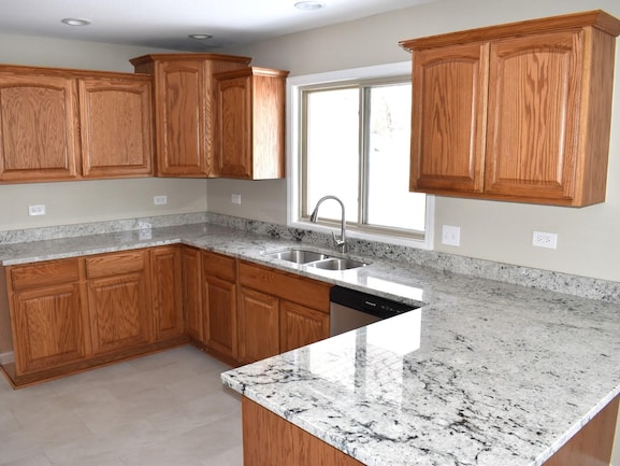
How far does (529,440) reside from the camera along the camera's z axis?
4.50 feet

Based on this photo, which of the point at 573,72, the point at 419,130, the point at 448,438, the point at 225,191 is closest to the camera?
the point at 448,438

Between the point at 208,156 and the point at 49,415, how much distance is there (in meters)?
2.14

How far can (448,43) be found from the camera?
2.61m

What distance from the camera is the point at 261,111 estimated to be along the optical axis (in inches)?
157

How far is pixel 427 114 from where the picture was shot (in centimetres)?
275

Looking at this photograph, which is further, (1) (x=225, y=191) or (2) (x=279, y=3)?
(1) (x=225, y=191)

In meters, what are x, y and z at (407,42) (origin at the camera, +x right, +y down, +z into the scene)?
(0.49, -0.96, 2.74)

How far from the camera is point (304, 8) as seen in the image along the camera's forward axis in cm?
328

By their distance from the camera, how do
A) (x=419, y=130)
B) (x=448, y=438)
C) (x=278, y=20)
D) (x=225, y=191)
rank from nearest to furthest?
(x=448, y=438) < (x=419, y=130) < (x=278, y=20) < (x=225, y=191)

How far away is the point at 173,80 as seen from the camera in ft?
13.9

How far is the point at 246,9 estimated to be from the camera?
130 inches

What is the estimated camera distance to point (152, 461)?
111 inches

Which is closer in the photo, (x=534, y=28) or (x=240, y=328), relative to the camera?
(x=534, y=28)

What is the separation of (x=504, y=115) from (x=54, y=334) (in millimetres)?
3187

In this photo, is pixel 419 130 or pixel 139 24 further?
pixel 139 24

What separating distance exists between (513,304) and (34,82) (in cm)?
338

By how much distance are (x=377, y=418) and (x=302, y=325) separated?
6.03 feet

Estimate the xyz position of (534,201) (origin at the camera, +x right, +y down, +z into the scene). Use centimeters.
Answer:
(99, -14, 242)

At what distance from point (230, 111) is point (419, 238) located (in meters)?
1.75

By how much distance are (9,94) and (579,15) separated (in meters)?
3.44

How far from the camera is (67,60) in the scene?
4.19 meters

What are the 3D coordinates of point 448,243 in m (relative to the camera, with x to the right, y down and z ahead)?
(0.82, 0.06, 3.21)
